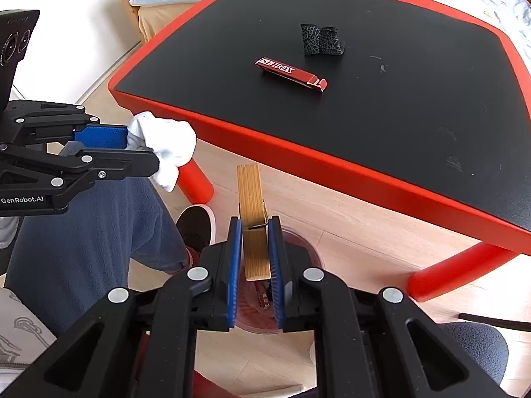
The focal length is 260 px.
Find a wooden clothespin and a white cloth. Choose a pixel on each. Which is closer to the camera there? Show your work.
Wooden clothespin: pixel (251, 201), depth ≈ 12.9 cm
White cloth: pixel (172, 140), depth ≈ 15.6 cm
Compare the depths: 12.9 < 15.6
Closer: wooden clothespin
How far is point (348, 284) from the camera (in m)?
0.567
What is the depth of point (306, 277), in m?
0.078
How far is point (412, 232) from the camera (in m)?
0.597
